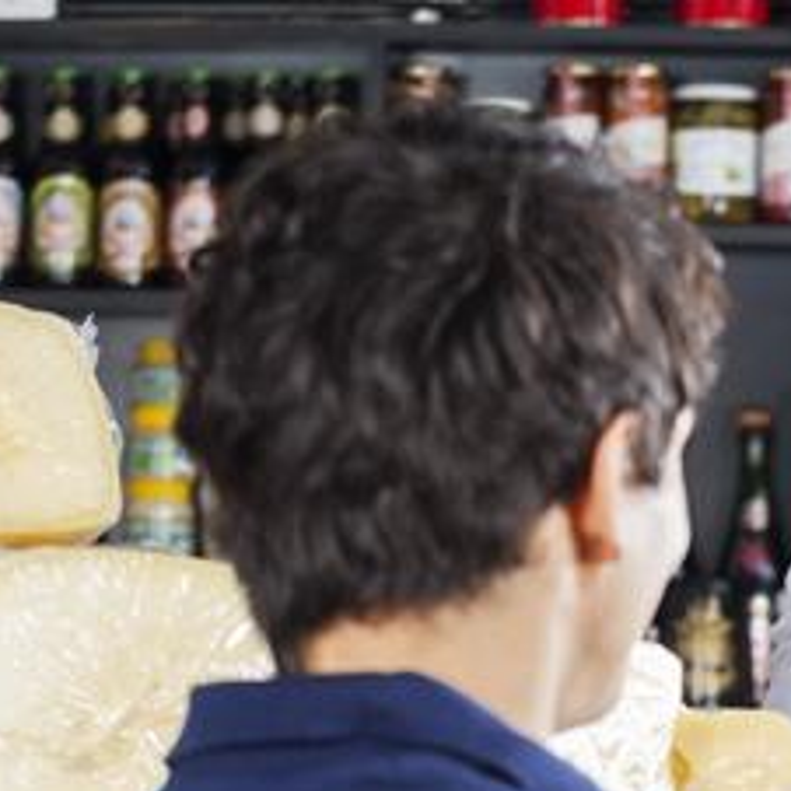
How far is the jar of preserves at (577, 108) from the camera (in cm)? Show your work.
Edge pixels: (576, 60), (576, 142)
True span ≈ 10.9 cm
Span in the image = 142 - 60 = 82 px
Focal length ≈ 2830 px
Distance from the camera = focal length * true span / span in the image = 2830 * 10.9 / 82 = 376.2 cm
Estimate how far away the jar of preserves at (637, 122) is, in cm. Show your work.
Edge pixels: (642, 61), (641, 177)
True span ≈ 15.2 cm
Span in the image = sqrt((642 - 641)^2 + (177 - 61)^2) = 116 px
Distance from the camera = focal length * true span / span in the image = 2830 * 15.2 / 116 = 370.8 cm
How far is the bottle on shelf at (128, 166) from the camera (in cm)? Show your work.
Edge pixels: (135, 70), (127, 288)
True span ≈ 29.5 cm
Span in the image = sqrt((135 - 127)^2 + (288 - 70)^2) = 218 px
Distance from the camera = focal length * true span / span in the image = 2830 * 29.5 / 218 = 383.0 cm
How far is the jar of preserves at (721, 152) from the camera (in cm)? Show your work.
Edge pixels: (715, 82), (713, 221)
True span ≈ 18.4 cm
Span in the image = sqrt((715 - 713)^2 + (221 - 82)^2) = 139 px
Distance from the camera = focal length * true span / span in the image = 2830 * 18.4 / 139 = 374.6 cm
